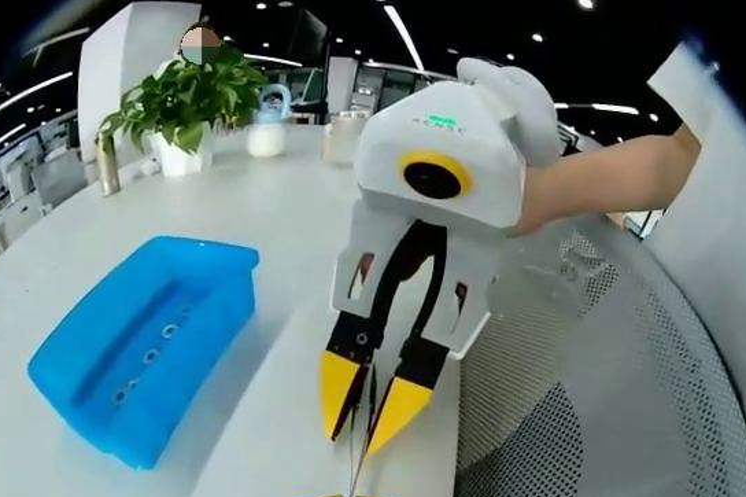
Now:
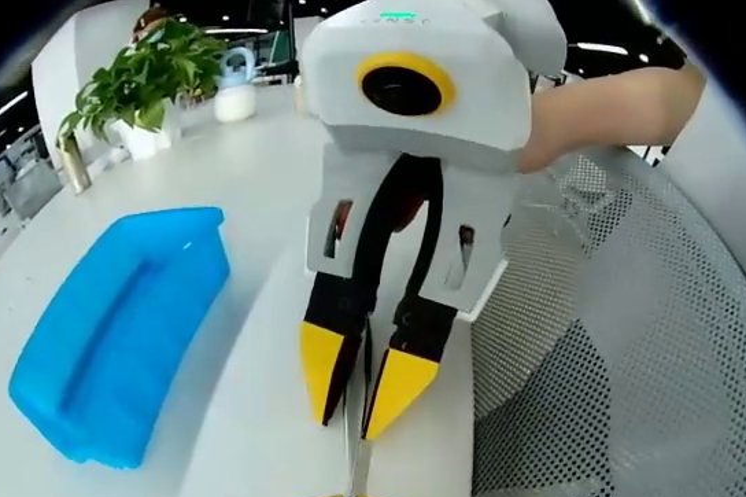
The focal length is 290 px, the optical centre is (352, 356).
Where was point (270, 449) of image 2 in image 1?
[281, 467]
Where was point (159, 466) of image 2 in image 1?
[174, 470]
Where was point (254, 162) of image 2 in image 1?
[281, 203]
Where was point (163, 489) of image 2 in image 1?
[175, 491]
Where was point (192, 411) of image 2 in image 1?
[211, 425]
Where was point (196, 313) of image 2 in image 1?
[224, 339]
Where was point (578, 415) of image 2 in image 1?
[552, 458]
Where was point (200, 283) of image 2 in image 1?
[231, 313]
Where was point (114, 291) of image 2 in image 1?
[143, 303]
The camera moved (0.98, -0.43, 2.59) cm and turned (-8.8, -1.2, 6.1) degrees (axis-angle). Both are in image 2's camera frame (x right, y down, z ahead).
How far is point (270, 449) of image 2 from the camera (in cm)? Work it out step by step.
Same point in image 1: (281, 467)
Lens distortion: too large to triangulate
Depth by eye ≈ 13.8 cm
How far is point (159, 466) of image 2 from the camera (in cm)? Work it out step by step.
Same point in image 1: (174, 470)
Lens distortion: too large to triangulate
Depth by eye ≈ 12.7 cm
